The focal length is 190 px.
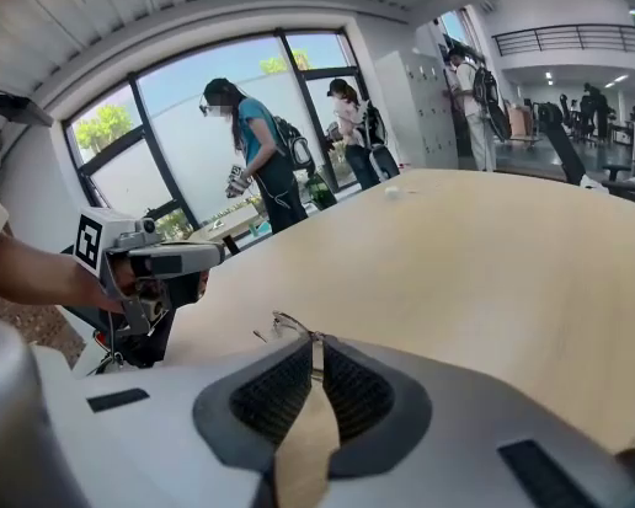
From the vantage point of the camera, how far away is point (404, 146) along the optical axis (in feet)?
6.73

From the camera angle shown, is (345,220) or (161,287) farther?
(345,220)

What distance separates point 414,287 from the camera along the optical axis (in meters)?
0.24

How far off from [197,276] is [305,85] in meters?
2.53

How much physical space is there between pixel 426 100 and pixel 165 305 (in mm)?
2811

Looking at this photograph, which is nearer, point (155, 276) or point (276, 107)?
point (155, 276)

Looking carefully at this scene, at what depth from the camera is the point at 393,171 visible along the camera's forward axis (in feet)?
5.56

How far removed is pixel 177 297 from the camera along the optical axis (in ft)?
0.69

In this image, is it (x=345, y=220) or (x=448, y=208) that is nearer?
(x=448, y=208)

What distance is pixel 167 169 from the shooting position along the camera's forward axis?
1457 millimetres

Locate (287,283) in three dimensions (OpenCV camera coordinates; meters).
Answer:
(-0.056, 0.055, 0.342)

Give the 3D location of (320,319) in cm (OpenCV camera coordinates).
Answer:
(0.4, 9.0, 24.9)

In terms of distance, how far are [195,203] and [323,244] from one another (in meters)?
1.94

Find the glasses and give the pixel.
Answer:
(278, 325)

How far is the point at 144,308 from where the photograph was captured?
0.17m

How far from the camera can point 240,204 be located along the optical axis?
1.99 meters

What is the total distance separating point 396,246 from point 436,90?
2.79 m

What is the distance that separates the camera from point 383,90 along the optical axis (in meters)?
1.76
